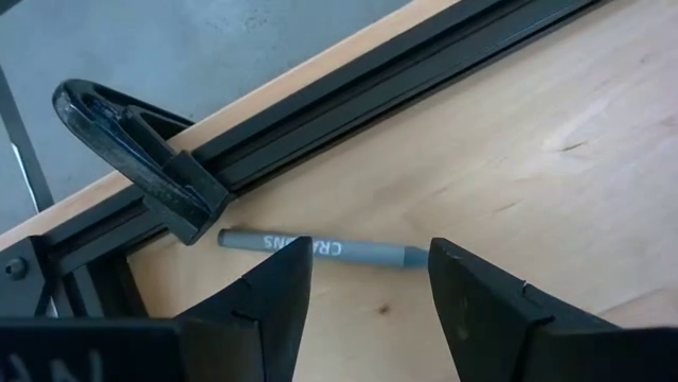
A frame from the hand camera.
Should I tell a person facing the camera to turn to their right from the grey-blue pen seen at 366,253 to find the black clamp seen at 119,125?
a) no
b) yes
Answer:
b
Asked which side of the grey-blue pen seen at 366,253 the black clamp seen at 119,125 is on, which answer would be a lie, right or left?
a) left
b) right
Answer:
b
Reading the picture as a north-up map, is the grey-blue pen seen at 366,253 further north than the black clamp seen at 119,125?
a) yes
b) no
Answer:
b
